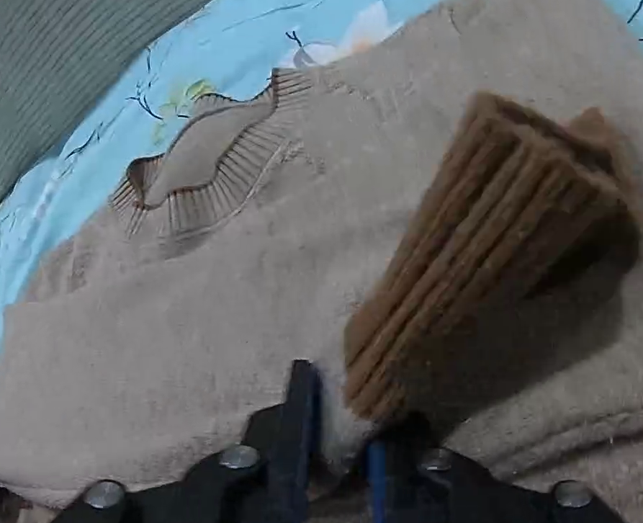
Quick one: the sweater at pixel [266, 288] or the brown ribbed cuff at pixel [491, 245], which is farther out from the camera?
The sweater
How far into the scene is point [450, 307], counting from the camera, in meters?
Approx. 0.082m
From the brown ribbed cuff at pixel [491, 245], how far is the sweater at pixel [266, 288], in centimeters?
Approx. 11.0cm
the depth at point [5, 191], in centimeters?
Approx. 50.8cm
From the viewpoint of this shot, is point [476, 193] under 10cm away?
Yes
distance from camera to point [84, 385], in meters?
Approx. 0.215m
